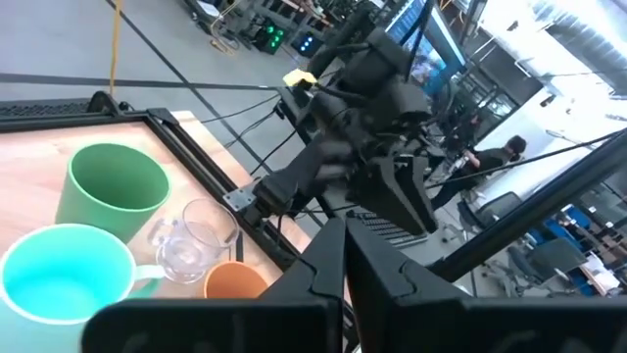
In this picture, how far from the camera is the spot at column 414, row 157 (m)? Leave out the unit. 0.33
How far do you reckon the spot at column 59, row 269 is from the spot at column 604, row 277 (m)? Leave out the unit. 5.08
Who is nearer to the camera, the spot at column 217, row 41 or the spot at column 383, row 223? spot at column 383, row 223
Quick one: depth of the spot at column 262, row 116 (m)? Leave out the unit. 3.42
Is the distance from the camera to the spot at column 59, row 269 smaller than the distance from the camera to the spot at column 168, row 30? Yes.
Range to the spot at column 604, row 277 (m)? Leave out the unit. 3.68
